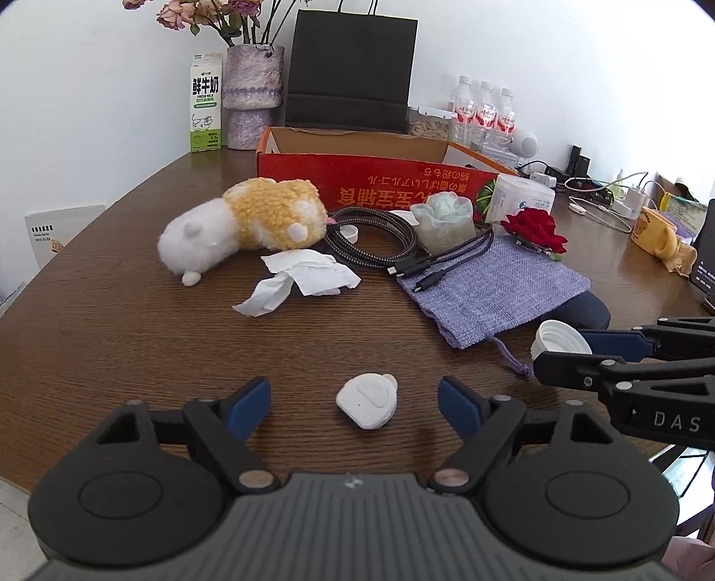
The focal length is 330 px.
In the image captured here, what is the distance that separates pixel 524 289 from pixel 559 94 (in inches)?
34.20

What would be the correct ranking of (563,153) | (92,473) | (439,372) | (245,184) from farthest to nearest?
(563,153) → (245,184) → (439,372) → (92,473)

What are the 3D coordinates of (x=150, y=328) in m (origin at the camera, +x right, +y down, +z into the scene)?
(-0.137, 0.019, 0.194)

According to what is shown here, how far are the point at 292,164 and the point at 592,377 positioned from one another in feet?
1.027

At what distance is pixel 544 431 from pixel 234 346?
0.559 ft

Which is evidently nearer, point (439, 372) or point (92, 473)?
point (92, 473)

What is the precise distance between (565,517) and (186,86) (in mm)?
930

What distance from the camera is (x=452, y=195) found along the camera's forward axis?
290 mm

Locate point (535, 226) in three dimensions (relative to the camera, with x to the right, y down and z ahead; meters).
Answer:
(0.153, -0.062, 0.249)

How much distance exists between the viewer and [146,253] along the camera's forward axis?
0.270 meters

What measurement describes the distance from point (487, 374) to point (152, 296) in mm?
242

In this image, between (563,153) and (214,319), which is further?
(563,153)

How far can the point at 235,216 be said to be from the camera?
0.243 metres

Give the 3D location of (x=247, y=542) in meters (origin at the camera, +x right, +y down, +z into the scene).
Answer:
(-0.017, 0.039, 0.041)

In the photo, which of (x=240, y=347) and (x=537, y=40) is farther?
(x=537, y=40)

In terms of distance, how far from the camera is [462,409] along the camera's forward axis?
113 mm

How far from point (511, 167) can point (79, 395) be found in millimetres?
838

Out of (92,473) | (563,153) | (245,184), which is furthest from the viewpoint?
(563,153)

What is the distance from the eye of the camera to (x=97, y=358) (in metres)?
0.164

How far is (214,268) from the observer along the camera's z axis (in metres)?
0.257

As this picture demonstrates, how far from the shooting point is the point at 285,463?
137 millimetres

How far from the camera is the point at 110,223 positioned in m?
0.320

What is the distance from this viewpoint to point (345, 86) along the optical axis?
589mm
